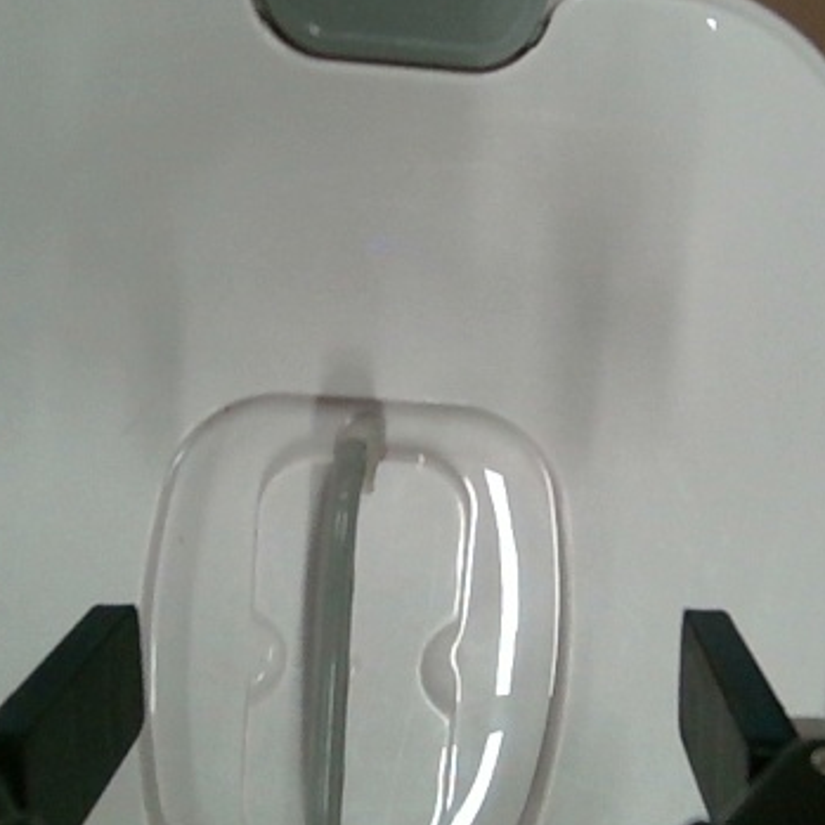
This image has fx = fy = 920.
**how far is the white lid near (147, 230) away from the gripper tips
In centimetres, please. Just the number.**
11.1

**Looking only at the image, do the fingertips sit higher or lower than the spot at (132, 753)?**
higher

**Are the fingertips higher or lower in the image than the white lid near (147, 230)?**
lower

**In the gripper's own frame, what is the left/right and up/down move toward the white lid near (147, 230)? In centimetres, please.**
6.3 to the left, 7.7 up

